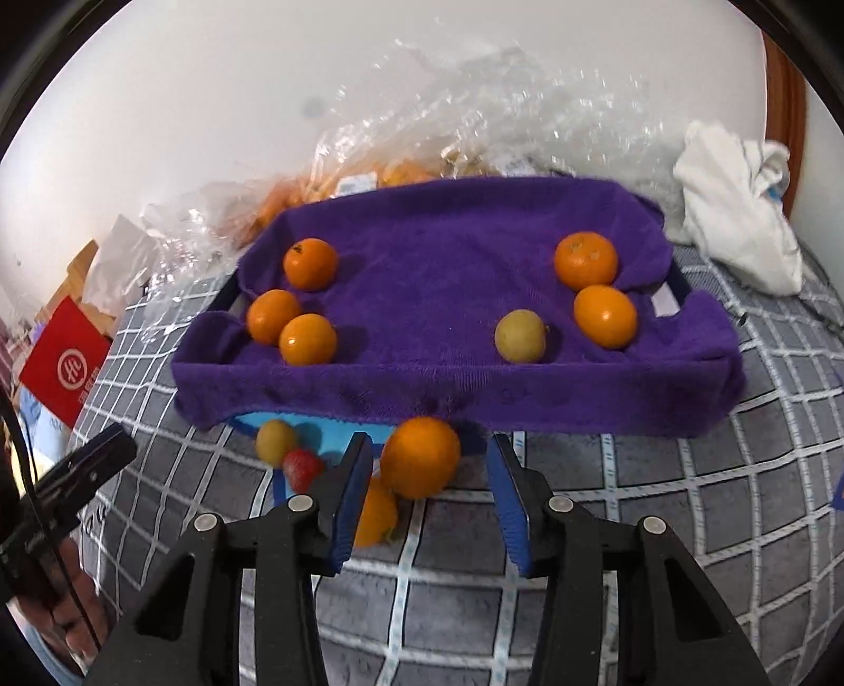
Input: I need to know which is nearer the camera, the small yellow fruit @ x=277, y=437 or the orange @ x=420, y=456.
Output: The orange is closer.
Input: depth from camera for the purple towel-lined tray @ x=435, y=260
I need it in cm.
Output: It's 23.3cm away.
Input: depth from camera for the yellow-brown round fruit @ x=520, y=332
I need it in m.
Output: Looks like 0.150m.
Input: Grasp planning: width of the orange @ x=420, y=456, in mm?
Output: I'd estimate 29mm.
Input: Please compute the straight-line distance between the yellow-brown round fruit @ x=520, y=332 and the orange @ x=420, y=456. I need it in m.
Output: Somewhere around 0.075m.
